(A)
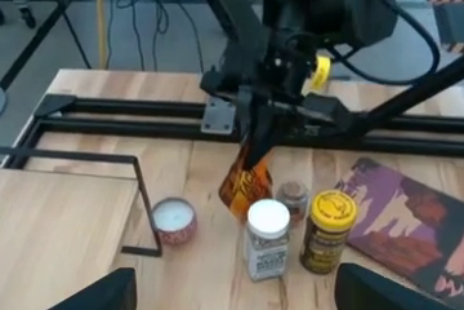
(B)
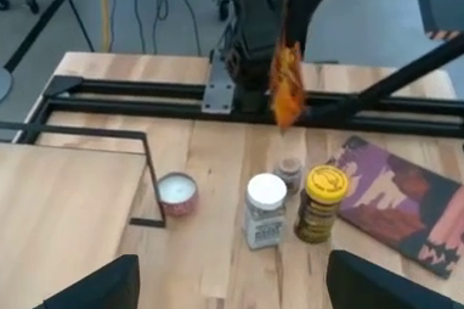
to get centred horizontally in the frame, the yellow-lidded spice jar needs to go left.
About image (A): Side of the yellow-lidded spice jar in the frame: right.
